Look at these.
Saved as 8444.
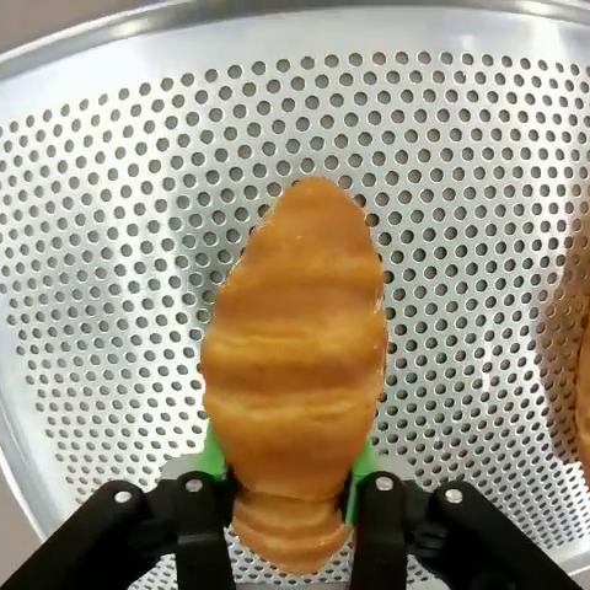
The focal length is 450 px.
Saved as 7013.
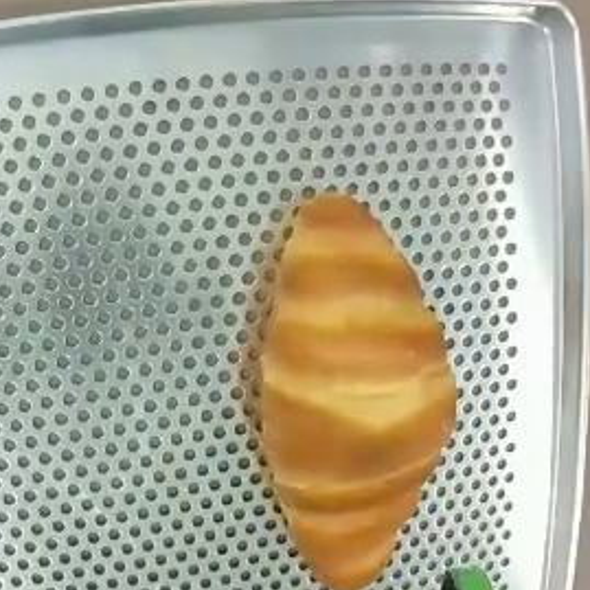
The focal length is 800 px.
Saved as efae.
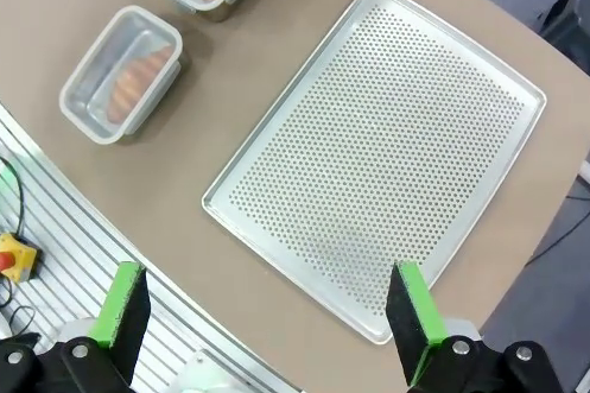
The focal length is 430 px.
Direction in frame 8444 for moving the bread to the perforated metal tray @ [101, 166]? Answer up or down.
Up.

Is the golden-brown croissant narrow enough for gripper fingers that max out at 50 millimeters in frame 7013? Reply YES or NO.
NO.

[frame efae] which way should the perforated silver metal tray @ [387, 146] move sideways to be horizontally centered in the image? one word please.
Left.

